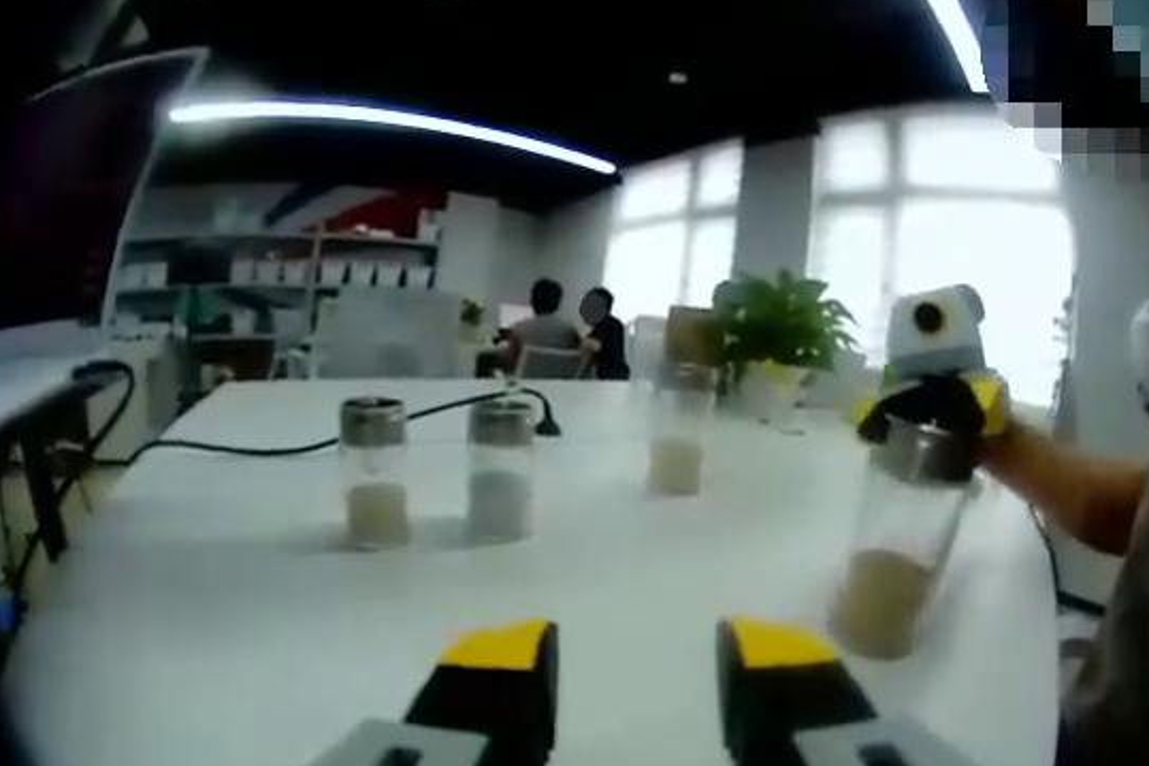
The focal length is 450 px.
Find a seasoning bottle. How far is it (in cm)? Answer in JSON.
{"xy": [369, 421], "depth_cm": 23.2}
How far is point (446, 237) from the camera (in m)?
4.48
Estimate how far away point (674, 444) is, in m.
0.43
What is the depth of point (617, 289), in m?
4.20
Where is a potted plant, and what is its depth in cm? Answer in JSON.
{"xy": [787, 331], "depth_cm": 103.9}
